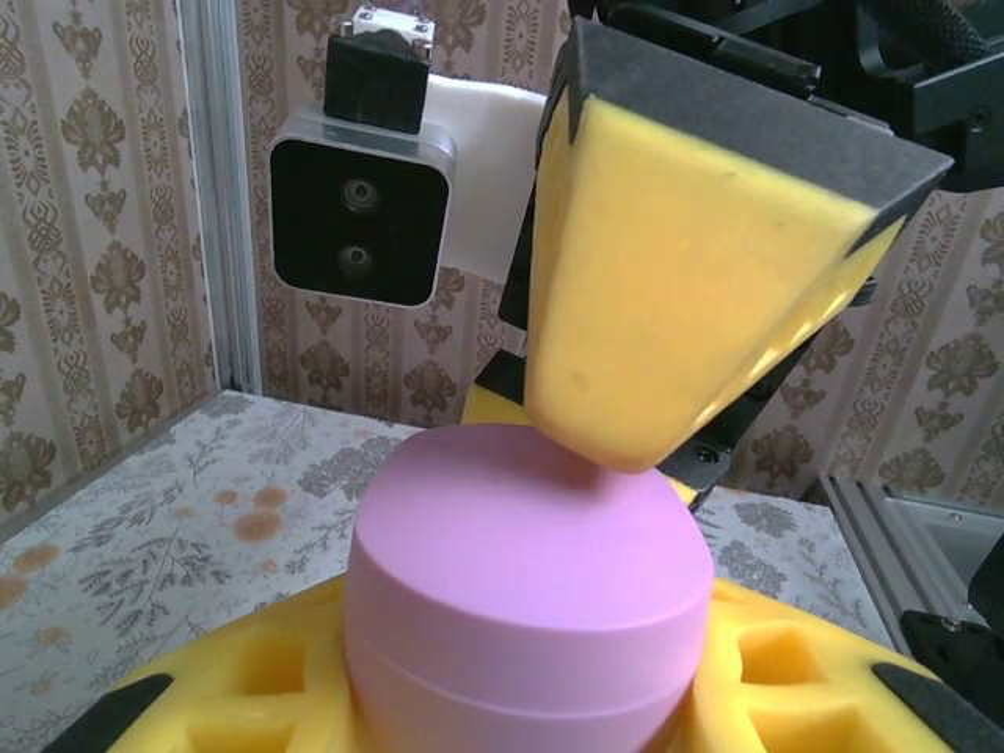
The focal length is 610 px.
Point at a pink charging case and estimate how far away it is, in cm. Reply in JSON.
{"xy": [527, 584], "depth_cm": 5.3}
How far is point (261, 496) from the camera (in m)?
0.565
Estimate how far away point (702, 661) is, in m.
0.063
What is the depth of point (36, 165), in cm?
49.6
